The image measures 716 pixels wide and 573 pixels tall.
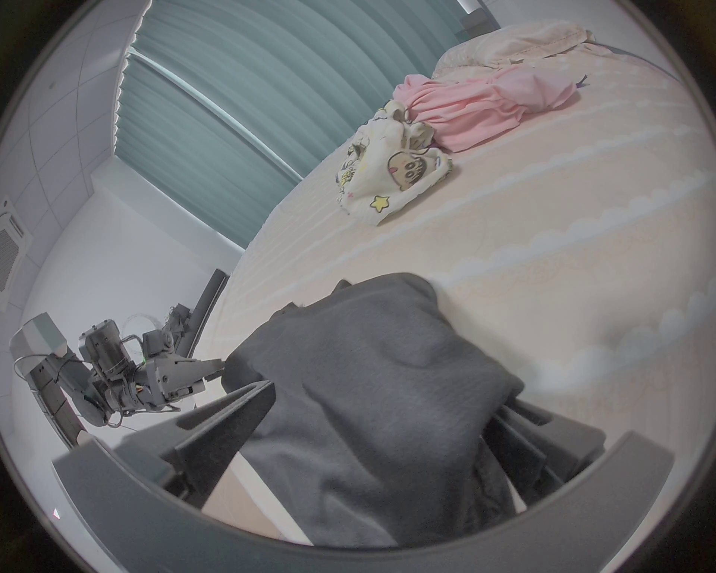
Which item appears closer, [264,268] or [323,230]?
[323,230]

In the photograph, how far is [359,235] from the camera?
252 millimetres

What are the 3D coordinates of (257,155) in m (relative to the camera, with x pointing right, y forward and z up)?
(-0.895, 1.401, 1.172)

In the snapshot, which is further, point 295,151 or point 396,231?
point 295,151

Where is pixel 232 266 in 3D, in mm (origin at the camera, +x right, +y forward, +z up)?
(-1714, 2377, 279)

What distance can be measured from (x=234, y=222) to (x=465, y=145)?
2.66 metres

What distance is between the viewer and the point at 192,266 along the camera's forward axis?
2056mm

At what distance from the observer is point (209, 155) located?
136.0 cm

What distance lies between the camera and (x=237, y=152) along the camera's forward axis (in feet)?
4.46

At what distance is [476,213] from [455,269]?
57 millimetres

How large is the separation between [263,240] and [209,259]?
194.0cm

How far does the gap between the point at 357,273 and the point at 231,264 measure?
2.78 m

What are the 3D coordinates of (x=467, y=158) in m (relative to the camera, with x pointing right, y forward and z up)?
(0.129, 0.182, 0.151)

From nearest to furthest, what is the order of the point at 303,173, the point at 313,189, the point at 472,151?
the point at 472,151 → the point at 313,189 → the point at 303,173

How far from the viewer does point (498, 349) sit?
8.8cm

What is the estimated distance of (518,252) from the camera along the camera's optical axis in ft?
0.34

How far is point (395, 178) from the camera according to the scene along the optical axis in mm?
183

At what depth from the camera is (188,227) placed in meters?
1.97

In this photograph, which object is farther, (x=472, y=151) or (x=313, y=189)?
(x=313, y=189)

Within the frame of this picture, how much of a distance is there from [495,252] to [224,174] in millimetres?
2327

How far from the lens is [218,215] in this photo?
6.638ft

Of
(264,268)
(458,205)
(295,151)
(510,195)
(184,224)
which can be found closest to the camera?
(510,195)

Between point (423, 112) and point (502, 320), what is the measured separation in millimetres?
262
